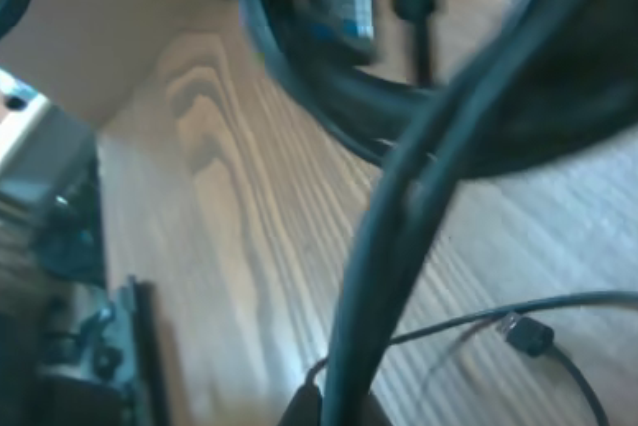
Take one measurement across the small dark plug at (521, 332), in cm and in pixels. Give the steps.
Real size ≈ 2.4 cm
Edges: (501, 322), (549, 346)
Size in the image = √((549 - 501)² + (346 - 322)²) = 54 px
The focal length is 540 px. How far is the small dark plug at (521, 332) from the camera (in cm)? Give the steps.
Distance from the camera = focal length × real size / size in the image = 540 × 2.4 / 54 = 24.0 cm
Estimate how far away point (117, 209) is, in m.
0.61
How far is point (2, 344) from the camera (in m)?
0.30
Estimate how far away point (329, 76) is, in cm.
8.1
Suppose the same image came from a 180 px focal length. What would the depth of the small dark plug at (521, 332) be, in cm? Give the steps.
Distance from the camera = focal length × real size / size in the image = 180 × 2.4 / 54 = 8.0 cm
